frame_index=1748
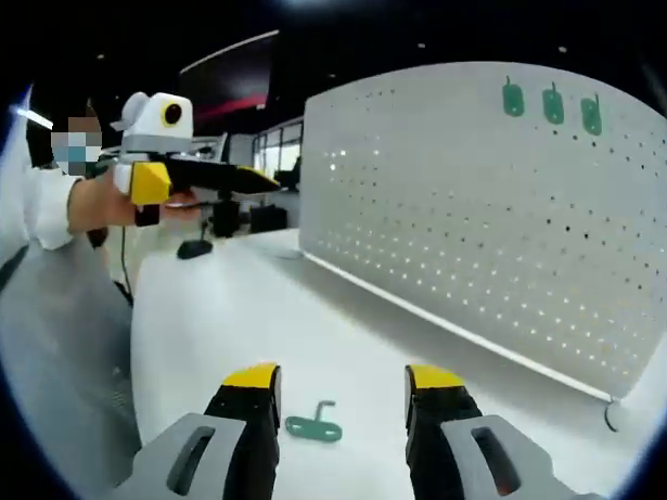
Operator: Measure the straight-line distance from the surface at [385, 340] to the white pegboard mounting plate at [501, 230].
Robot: Estimated: 19.3 cm.
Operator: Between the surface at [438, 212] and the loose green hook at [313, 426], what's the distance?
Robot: 27.3 cm
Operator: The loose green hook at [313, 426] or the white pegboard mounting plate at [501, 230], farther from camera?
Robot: It's the white pegboard mounting plate.
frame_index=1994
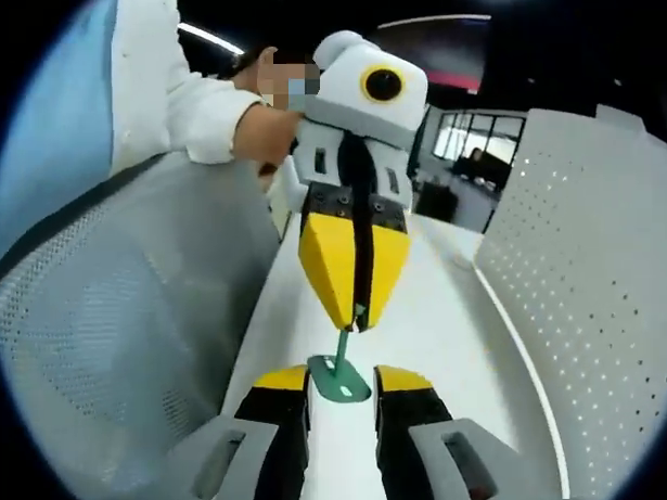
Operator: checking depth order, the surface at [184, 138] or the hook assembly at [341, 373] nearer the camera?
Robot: The hook assembly at [341, 373] sits closer.
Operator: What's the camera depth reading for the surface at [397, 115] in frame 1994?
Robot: About 12.8 cm.
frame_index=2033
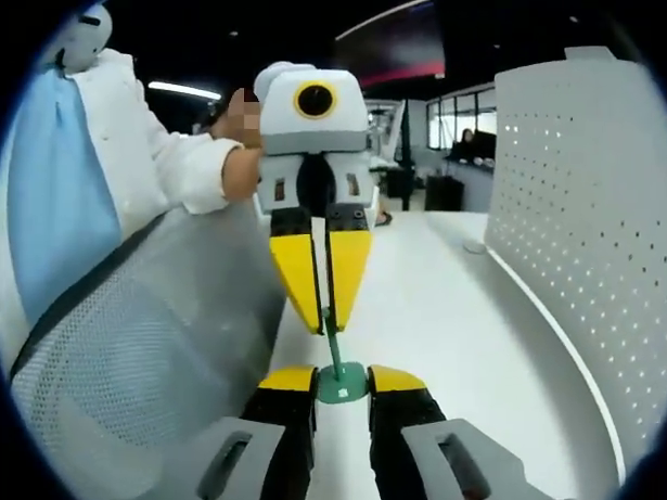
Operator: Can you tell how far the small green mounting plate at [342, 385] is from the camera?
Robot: Its depth is about 8.9 cm.
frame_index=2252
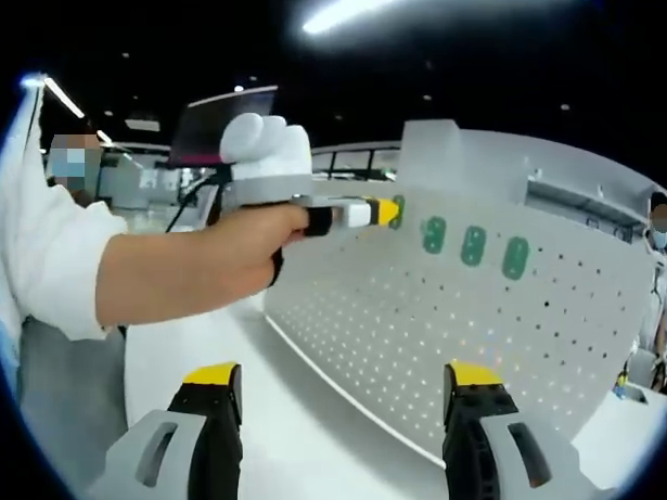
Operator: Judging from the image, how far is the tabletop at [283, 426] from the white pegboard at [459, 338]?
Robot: Straight line: 28.1 cm.
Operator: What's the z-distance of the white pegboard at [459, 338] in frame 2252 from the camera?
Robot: Its depth is about 22.6 cm.
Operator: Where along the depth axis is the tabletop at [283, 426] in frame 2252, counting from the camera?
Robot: The depth is 26.6 cm.
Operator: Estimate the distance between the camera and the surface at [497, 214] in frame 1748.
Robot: It's roughly 21.2 cm from the lens.
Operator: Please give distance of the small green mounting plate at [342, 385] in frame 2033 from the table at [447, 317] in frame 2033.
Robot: 22.6 cm or so.
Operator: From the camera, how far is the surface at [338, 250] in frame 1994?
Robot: I'd estimate 9.2 cm.
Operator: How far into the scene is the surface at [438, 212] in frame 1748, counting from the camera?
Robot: 27.2 cm or so.
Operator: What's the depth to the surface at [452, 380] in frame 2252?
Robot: The camera is 8.0 cm from the surface at [452, 380] in frame 2252.
